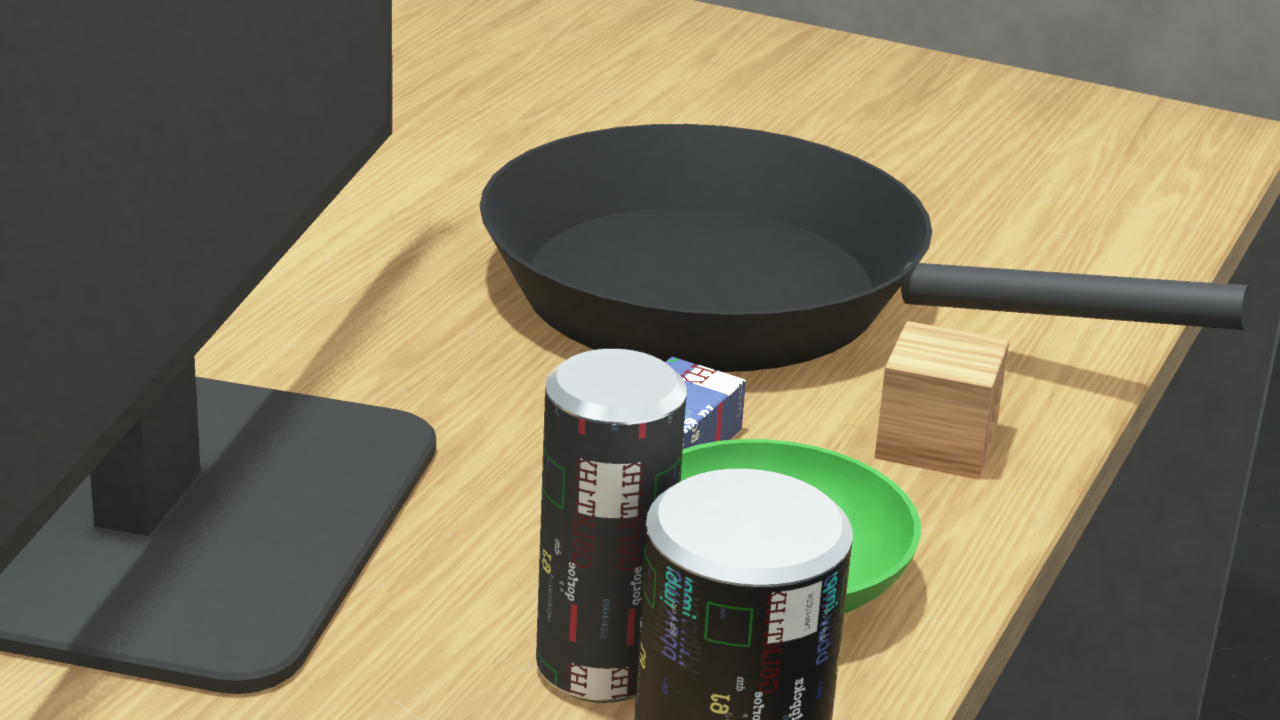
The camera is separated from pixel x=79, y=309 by 82.3 cm.
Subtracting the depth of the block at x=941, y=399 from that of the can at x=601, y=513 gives -19.8 cm.
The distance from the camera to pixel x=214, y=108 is 92.1 cm.
